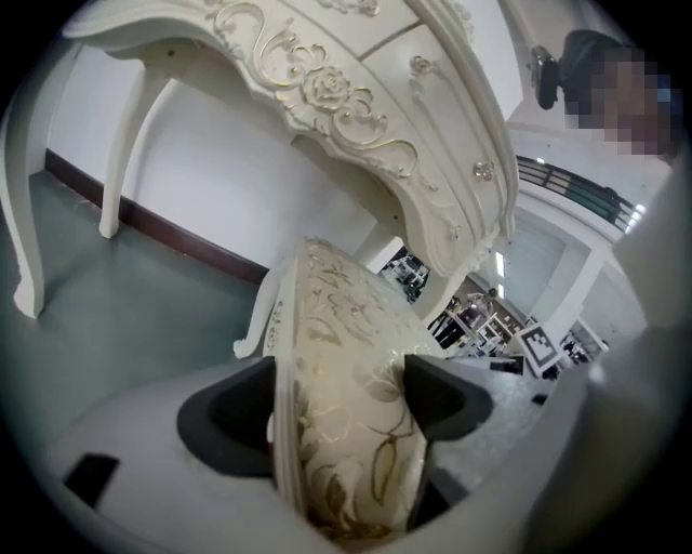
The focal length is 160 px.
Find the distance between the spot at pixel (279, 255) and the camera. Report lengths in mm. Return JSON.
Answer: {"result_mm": 626}
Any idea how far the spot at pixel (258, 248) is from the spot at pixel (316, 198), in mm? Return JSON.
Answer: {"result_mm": 287}
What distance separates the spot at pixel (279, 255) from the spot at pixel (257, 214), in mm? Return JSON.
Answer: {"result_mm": 179}
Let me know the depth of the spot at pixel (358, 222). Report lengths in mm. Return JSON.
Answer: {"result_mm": 641}
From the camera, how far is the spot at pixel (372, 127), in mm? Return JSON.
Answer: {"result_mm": 121}
